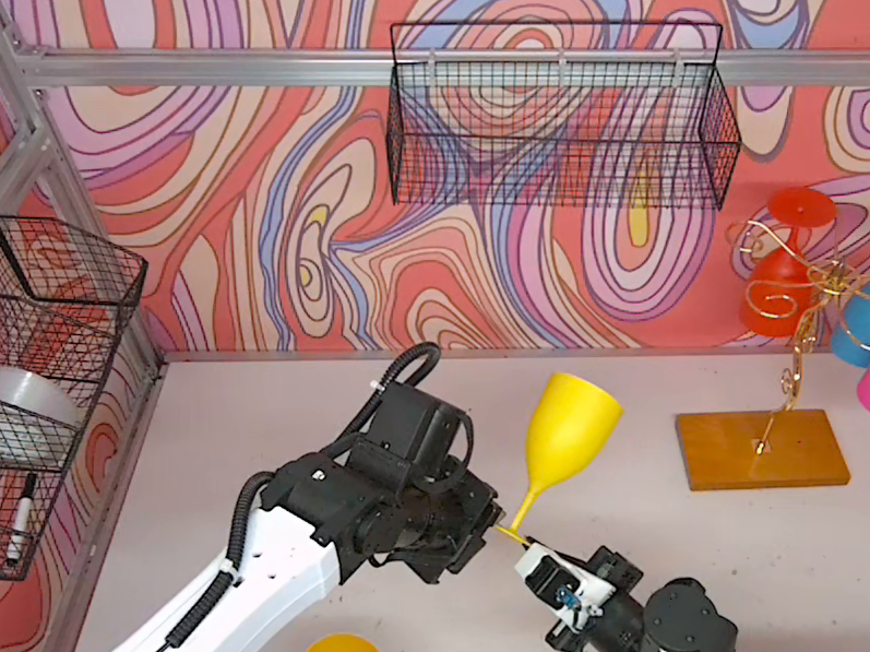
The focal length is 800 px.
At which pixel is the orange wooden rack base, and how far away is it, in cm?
(769, 448), 110.6 cm
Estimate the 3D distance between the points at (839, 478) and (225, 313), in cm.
92.0
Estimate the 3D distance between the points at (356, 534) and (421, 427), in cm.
10.0
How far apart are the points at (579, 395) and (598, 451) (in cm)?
6.1
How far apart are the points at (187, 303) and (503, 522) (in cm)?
68.7
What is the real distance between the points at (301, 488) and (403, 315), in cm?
71.4
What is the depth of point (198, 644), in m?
0.46
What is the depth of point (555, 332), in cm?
126.5
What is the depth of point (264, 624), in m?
0.50
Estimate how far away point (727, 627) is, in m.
0.61
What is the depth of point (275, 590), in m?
0.49
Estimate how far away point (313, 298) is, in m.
1.20
